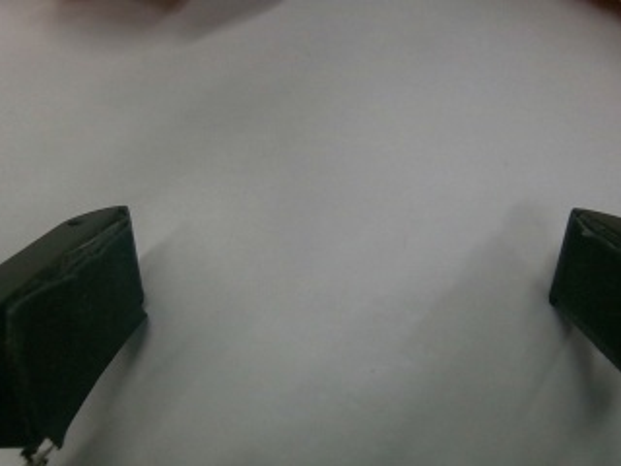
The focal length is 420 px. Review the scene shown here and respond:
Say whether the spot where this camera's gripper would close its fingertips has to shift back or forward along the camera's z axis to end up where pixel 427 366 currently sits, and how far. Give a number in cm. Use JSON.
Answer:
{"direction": "back", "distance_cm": 2.0}

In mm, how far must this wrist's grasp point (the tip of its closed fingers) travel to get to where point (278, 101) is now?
45

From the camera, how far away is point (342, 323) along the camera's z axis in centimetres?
9.4

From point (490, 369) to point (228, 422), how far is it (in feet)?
0.187

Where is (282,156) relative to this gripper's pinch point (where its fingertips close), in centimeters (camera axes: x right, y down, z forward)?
(-1.9, -2.2, 0.0)

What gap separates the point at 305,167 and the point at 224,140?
0.077 ft

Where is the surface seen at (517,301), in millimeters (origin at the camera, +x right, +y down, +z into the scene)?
(48, 16, 97)

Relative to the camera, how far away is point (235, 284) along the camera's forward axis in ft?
0.320

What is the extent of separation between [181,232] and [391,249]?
51 mm

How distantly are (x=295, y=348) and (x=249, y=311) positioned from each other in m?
0.013

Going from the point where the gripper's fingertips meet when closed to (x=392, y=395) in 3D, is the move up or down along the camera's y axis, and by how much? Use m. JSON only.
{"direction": "down", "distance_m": 0.032}

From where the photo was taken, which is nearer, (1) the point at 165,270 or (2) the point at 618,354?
(2) the point at 618,354

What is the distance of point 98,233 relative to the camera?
7.2 centimetres

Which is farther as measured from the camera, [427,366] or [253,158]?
[253,158]

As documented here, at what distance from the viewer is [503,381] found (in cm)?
9.0

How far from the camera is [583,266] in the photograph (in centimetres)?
7.6

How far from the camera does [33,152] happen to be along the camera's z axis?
0.365 feet

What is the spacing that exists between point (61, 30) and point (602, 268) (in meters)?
0.154

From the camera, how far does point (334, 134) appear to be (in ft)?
0.376

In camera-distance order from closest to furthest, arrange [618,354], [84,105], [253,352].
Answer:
[618,354] < [253,352] < [84,105]

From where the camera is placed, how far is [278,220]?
0.104 metres

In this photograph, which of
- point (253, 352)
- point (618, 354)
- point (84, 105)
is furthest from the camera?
point (84, 105)

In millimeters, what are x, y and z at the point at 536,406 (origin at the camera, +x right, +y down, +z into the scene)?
(48, 37, 88)

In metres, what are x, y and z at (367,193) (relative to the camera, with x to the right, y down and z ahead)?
(0.015, -0.010, 0.108)

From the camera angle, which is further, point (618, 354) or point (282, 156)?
point (282, 156)

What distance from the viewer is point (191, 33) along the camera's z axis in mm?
128

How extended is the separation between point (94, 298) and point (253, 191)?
0.158ft
